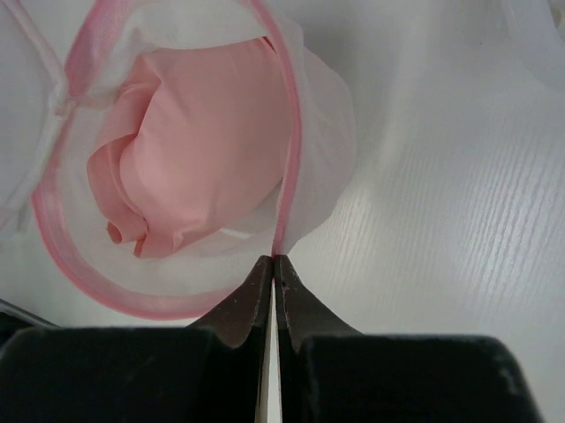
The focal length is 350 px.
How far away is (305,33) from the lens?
257mm

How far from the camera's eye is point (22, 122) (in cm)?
37.9

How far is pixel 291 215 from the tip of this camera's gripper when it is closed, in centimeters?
2.1

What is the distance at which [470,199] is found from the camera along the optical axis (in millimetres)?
246

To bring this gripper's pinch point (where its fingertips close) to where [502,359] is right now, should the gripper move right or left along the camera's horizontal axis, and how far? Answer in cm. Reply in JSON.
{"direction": "right", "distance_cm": 2.5}

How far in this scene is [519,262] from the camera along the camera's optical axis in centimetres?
24.4

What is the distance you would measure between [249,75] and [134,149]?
0.284 ft

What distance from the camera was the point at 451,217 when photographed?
25.3 cm

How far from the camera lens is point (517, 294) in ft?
0.818

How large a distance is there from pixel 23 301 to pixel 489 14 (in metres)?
0.592

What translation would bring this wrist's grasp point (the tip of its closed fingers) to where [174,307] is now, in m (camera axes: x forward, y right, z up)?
(0.037, -0.055, -0.030)

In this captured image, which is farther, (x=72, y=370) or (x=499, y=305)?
(x=499, y=305)

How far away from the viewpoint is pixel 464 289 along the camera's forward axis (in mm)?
261

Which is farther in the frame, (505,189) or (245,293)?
(505,189)

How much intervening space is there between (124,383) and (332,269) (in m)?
0.272

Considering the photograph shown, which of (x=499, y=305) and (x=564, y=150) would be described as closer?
(x=564, y=150)

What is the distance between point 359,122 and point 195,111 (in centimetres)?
12.1

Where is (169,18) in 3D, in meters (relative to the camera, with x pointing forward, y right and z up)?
(0.195, -0.065, 0.112)

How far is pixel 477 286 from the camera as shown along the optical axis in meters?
0.258

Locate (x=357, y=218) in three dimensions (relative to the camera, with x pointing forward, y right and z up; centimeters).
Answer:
(27.8, 6.0, -0.4)

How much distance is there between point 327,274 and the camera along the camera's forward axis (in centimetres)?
29.8

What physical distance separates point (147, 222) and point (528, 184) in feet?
0.844

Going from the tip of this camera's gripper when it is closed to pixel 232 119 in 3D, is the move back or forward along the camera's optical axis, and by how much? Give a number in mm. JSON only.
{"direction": "forward", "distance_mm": 69}

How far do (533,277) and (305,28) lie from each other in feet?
0.803

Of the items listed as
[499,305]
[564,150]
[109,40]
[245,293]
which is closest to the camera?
[245,293]

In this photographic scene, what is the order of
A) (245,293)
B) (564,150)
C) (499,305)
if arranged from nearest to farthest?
1. (245,293)
2. (564,150)
3. (499,305)

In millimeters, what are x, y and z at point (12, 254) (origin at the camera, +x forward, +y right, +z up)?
(444, -351, -52)
